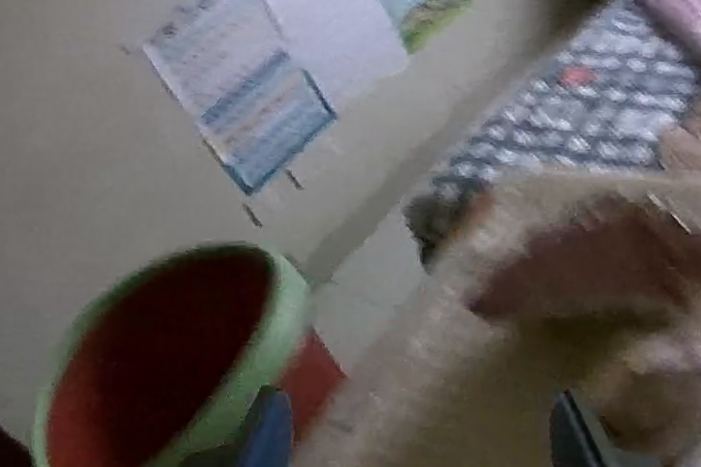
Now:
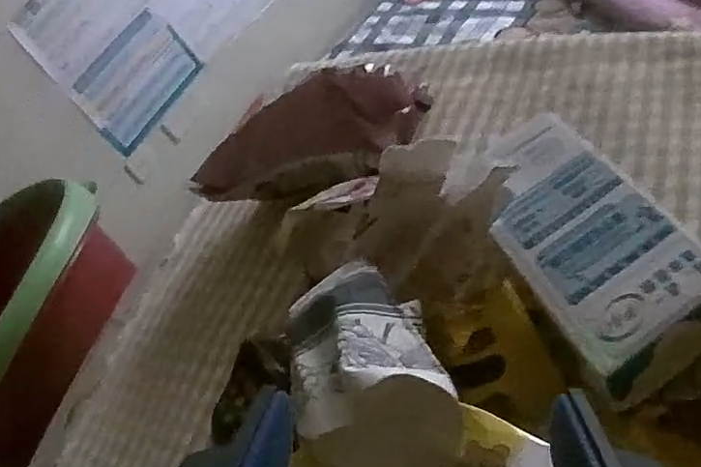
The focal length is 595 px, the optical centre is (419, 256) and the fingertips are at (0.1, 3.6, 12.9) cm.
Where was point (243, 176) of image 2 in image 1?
[527, 303]
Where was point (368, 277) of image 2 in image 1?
out of view
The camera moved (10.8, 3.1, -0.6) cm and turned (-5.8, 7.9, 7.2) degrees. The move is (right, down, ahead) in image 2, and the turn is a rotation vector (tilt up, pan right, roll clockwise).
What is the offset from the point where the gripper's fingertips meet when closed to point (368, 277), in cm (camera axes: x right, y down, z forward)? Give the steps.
In image 1: out of view, so can't triangulate
Depth ≈ 16.9 cm
Right of the camera = (x − centre x) × depth / focal length = (368 − 419) × 16.9 / 595 = -1.4 cm
Down from the camera = (y − centre y) × depth / focal length = (277 − 256) × 16.9 / 595 = 0.6 cm
From the fingertips = (right, down, depth) − fingertips = (-1.4, 0.6, 16.9) − (0.1, 3.6, 12.9) = (-1.5, -3.0, 4.0) cm
Is that point where the fingertips would close? no
